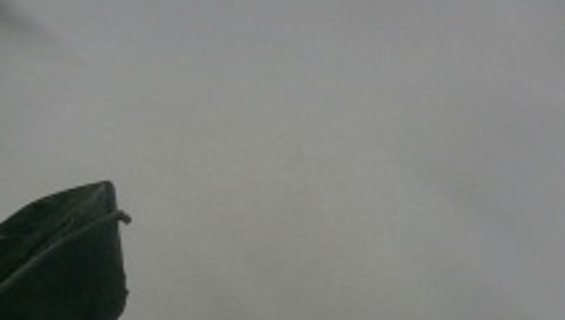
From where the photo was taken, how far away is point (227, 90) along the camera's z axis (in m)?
0.308

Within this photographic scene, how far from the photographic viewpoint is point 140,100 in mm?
303

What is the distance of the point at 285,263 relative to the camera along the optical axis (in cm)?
22.9

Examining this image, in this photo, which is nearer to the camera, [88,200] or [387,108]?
[88,200]

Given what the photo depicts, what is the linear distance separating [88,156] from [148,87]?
5.4 centimetres

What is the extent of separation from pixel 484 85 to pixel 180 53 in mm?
171

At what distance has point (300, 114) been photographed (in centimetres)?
29.3

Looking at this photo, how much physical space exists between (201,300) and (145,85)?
0.137 m

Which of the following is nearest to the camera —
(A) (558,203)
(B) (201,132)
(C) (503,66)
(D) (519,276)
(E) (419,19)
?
(D) (519,276)

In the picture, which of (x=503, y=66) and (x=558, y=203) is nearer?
(x=558, y=203)

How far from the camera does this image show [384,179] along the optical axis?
259 millimetres

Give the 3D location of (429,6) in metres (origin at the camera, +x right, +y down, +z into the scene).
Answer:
(0.095, -0.099, 0.362)

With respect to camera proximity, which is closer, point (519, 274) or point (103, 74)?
point (519, 274)

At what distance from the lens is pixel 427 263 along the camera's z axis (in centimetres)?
22.6

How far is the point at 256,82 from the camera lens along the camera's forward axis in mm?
311

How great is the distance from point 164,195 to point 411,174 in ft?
0.366

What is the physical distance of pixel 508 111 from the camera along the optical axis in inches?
11.37

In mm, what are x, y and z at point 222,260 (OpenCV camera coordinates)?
(-23, 41, 231)

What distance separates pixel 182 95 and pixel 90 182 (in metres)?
0.068

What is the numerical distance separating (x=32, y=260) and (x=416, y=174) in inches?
8.38

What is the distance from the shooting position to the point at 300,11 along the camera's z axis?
1.180 feet

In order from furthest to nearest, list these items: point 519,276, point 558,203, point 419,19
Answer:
point 419,19, point 558,203, point 519,276

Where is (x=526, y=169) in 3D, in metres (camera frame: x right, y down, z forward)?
(0.116, 0.004, 0.260)
